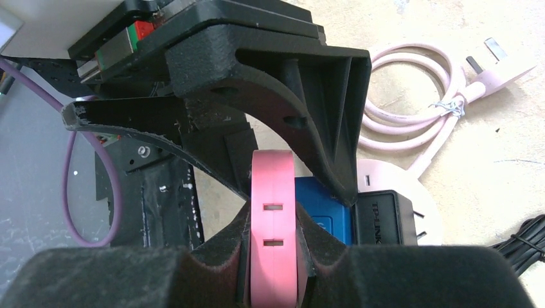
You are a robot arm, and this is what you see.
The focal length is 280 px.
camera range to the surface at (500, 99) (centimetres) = 22.0
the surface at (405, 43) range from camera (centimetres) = 25.7
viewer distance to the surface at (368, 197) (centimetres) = 15.8
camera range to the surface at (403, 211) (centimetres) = 15.4
